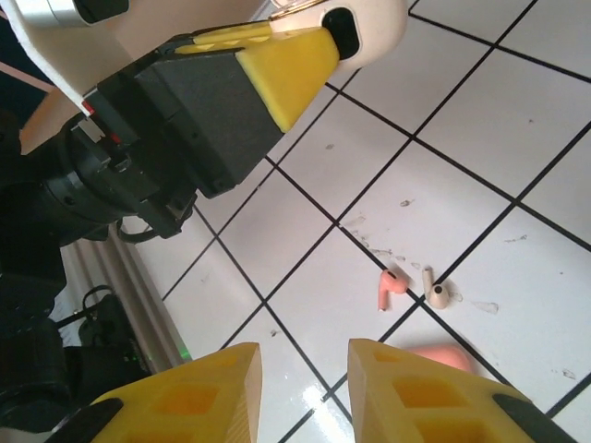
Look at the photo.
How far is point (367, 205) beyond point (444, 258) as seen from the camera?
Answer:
45 millimetres
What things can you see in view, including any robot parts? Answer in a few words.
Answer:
Two earbuds, a pink case, a tiled surface, a robot arm and gripper fingers
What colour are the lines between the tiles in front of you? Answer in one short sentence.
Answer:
The lines between the tiles are black.
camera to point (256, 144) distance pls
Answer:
152 millimetres
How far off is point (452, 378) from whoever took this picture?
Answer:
68 millimetres
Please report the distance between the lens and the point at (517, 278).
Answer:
247 millimetres
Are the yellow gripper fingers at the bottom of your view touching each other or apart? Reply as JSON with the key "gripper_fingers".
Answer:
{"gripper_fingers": "apart"}
